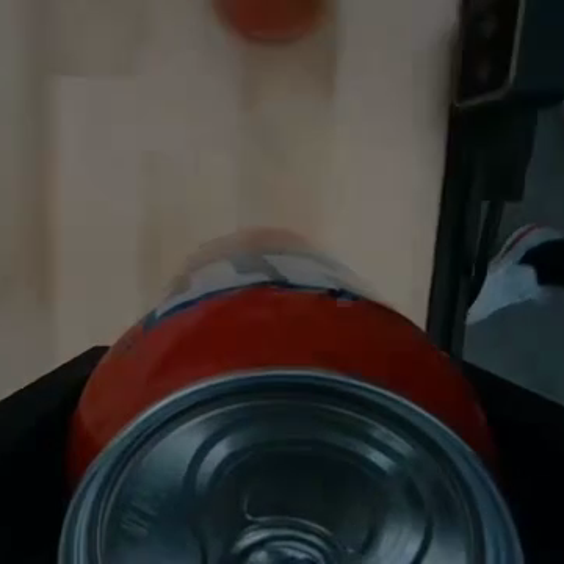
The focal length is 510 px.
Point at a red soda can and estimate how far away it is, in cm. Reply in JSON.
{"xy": [282, 368], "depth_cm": 6.1}
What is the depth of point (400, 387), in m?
0.063
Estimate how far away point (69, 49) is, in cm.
24.0
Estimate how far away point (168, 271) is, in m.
0.255
